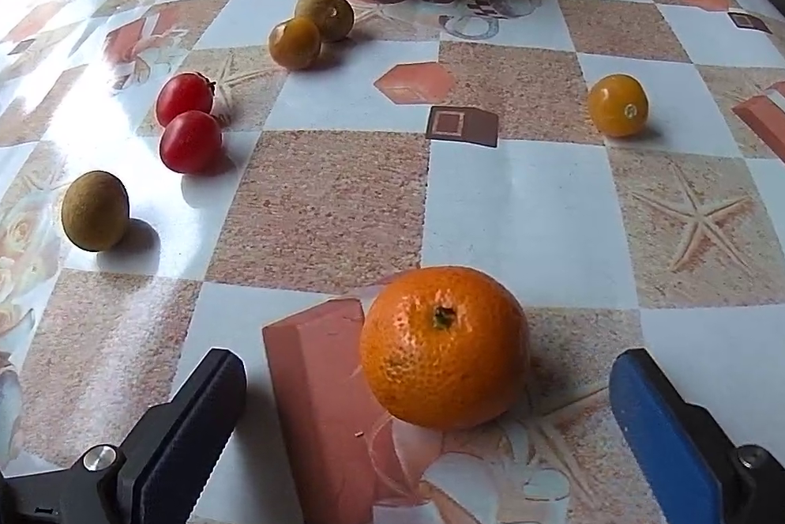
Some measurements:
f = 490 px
Q1. How much distance separates the camera from the single yellow-orange fruit located at 617,104, in m?
A1. 0.159

Q2. the large mandarin, width
I need it in m.
A2. 0.036

Q3. If I drew a straight line from the tan round fruit located at 96,210 to the single yellow-orange fruit located at 617,104, how long would it be, in m?
A3. 0.179

Q4. Quick one: the large mandarin or the tan round fruit located at 96,210, which is farther out from the camera?
A4. tan round fruit

